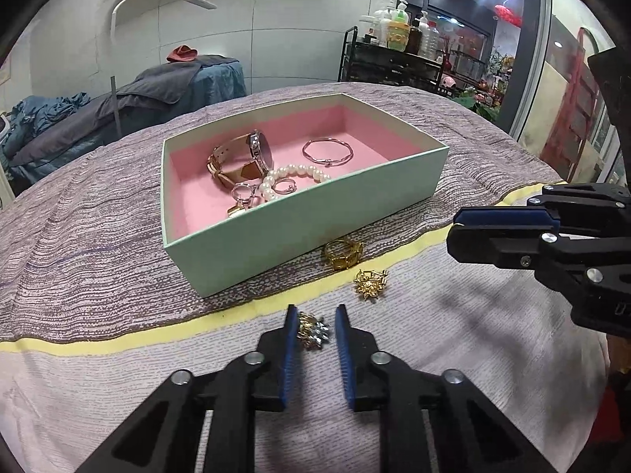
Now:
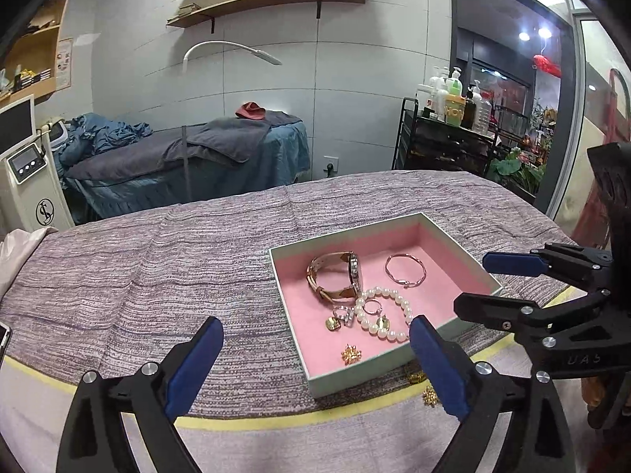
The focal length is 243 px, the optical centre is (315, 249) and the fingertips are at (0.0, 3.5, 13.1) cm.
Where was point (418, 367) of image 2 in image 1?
[345, 249]
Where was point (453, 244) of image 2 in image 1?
[382, 116]
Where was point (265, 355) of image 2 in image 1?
[155, 256]
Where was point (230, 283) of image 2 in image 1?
[134, 194]
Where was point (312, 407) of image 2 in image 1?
[201, 310]
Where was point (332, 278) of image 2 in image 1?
[239, 165]
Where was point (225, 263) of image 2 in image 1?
[133, 178]
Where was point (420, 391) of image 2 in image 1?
[351, 279]
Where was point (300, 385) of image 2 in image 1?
[188, 283]
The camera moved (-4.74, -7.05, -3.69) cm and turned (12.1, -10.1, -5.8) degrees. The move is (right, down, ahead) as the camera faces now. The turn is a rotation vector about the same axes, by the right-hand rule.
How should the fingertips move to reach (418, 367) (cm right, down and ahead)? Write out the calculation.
In image 1: (345, 249)
Lens distortion: too large to triangulate
Depth by eye ≈ 18.5 cm
Right of the camera ≈ 9.2 cm
Down from the camera ≈ 10.7 cm
From the fingertips = (right, down, depth) - fingertips = (9.2, 10.7, 18.5) - (0.0, 3.5, 13.1) = (9.2, 7.2, 5.4) cm
Would closing now pinch that exact spot? no
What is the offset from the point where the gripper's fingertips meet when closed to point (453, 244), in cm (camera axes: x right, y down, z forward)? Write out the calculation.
In image 1: (382, 116)
Lens distortion: too large to triangulate
Depth by eye ≈ 24.4 cm
Right of the camera ≈ 15.6 cm
Down from the camera ≈ -0.5 cm
From the fingertips = (right, down, depth) - fingertips = (15.6, -0.5, 24.4) - (0.0, 3.5, 13.1) = (15.6, -4.0, 11.3) cm
Would closing now pinch that exact spot? no
